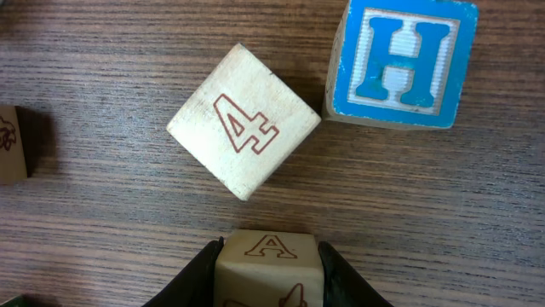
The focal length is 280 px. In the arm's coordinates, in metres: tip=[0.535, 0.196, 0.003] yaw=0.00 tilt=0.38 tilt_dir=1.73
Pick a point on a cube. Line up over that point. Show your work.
Cube: at (241, 124)
Where the gripper would land: (269, 254)
Gap right in the picture ≈ -0.006 m
Gap up in the picture ≈ 0.044 m
Picture right, in the arm's axes = (cos(yaw), sin(yaw)) = (cos(0.00), sin(0.00)) = (1.000, 0.000)
Picture up, in the arm's axes = (-sin(yaw), cos(yaw)) = (0.000, 1.000)
Move = gap right × picture right + gap up × picture up = -0.006 × (1.000, 0.000) + 0.044 × (0.000, 1.000) = (-0.006, 0.044) m
Target = tip + move = (0.535, 0.196) + (-0.006, 0.044) = (0.529, 0.240) m
Length of the move = √((-0.006)² + 0.044²) = 0.044 m
Lined up to begin with (within 0.02 m)? 0.044 ≥ 0.02, so no
